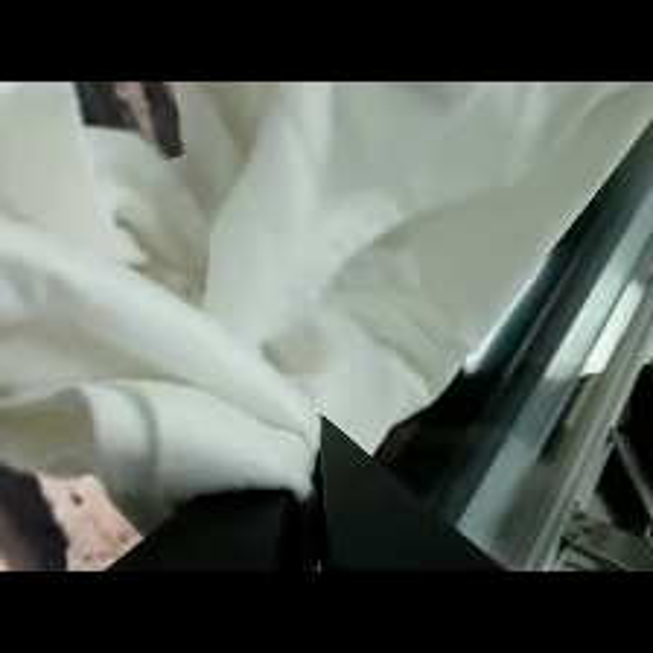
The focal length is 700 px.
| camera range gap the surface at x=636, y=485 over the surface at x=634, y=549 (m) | 0.110 |
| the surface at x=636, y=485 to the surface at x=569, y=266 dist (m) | 0.221 |
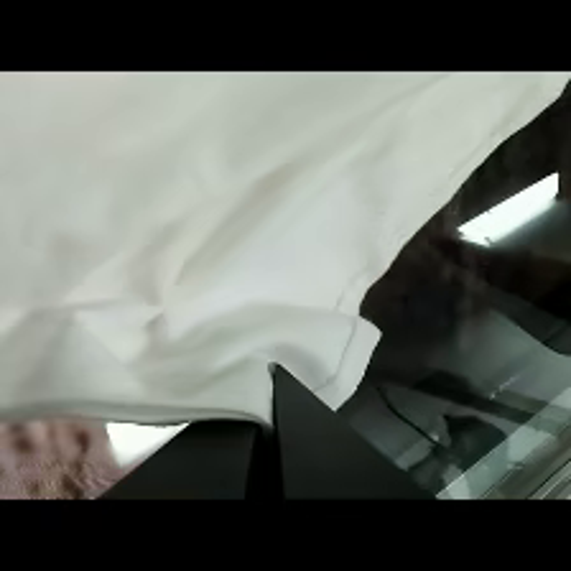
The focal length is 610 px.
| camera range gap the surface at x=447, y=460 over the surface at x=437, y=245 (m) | 0.088 |
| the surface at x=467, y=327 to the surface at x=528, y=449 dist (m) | 0.144 |
